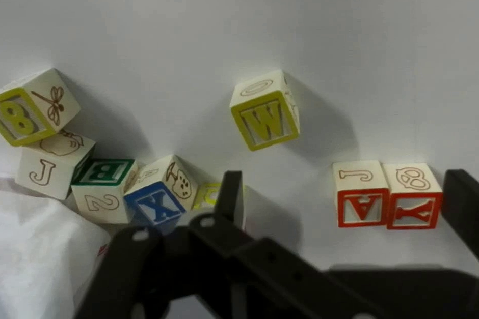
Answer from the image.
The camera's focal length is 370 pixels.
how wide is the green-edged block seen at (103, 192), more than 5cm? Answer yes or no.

no

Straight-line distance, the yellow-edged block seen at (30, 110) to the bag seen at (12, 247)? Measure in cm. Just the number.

7.4

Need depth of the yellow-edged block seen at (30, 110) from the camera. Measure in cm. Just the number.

19.9

